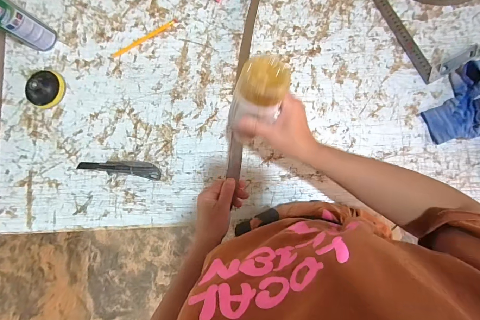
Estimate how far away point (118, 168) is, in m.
0.557
